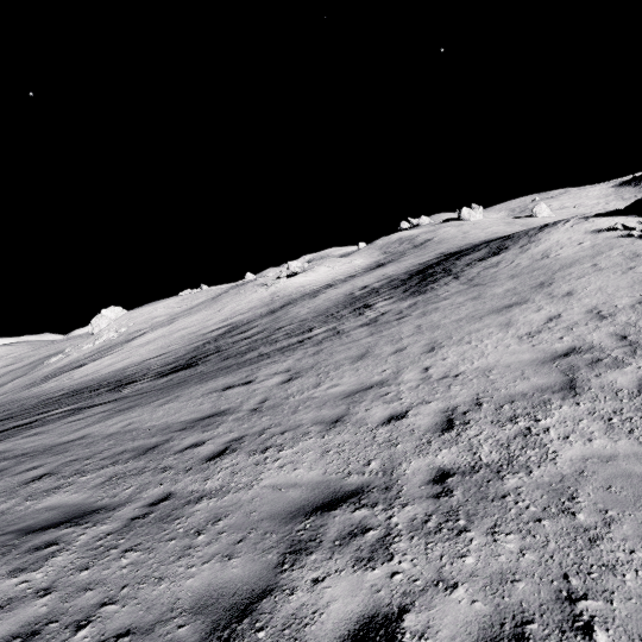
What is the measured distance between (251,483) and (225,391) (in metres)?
6.17

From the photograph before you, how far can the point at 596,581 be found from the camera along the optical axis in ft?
9.13

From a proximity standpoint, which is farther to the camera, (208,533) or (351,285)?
(351,285)

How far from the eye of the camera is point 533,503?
385 cm

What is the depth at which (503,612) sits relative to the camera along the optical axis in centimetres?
272

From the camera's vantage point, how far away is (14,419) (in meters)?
18.3

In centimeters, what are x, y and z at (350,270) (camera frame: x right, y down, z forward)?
(358, -599, 4545)

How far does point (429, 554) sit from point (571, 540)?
127cm

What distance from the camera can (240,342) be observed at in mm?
22985

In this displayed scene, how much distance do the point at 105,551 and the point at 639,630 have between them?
5310mm

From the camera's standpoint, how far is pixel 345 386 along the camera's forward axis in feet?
29.9

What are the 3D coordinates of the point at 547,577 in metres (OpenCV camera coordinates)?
(1.84, 2.08, 2.93)

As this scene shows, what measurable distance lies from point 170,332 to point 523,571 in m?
40.7

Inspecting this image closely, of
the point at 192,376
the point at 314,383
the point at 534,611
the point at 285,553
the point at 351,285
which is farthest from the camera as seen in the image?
the point at 351,285

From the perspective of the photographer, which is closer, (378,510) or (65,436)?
(378,510)

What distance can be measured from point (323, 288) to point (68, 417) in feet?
86.1

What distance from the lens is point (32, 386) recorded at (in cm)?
3583

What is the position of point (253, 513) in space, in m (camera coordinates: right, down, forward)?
(-0.84, 2.45, 4.85)

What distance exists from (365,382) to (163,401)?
7.01 m

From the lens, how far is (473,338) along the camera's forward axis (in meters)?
9.74

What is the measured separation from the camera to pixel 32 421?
15710 mm

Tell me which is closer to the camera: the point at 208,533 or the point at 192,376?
the point at 208,533

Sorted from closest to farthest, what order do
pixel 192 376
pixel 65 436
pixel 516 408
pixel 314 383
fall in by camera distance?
pixel 516 408 < pixel 314 383 < pixel 65 436 < pixel 192 376
